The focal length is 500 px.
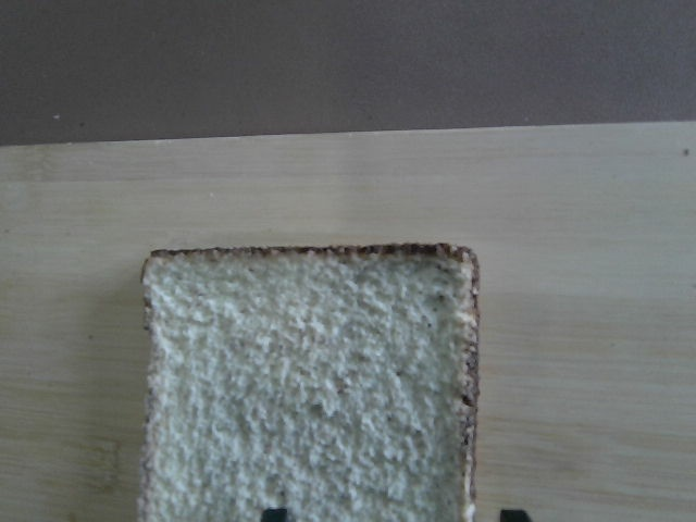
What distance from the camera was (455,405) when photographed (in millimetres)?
146

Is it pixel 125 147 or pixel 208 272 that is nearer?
pixel 208 272

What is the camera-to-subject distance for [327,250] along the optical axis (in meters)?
0.161

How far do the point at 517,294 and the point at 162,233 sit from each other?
128 mm

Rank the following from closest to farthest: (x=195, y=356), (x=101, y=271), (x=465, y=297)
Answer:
(x=465, y=297), (x=195, y=356), (x=101, y=271)

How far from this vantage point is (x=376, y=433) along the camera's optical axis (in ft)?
0.501

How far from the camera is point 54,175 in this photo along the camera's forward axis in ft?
0.656

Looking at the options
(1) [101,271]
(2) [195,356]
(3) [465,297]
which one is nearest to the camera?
(3) [465,297]

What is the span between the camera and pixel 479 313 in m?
0.158

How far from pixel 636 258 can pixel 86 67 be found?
22.5cm

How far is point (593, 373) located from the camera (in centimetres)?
15.4

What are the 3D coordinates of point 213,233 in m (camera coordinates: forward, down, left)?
(0.185, -0.010, 0.050)

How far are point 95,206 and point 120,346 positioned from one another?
5.5 cm

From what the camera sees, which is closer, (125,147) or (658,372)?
(658,372)

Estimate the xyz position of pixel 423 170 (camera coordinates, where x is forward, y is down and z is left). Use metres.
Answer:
(0.173, -0.031, -0.025)

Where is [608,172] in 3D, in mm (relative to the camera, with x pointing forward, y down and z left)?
(161, -28, -83)

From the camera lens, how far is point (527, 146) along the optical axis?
0.167 metres

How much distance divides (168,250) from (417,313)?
91 millimetres

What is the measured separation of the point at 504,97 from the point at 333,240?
0.260 feet

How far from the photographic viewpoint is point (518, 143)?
168mm

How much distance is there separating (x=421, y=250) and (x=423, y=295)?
0.014 metres

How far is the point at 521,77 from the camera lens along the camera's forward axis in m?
0.178
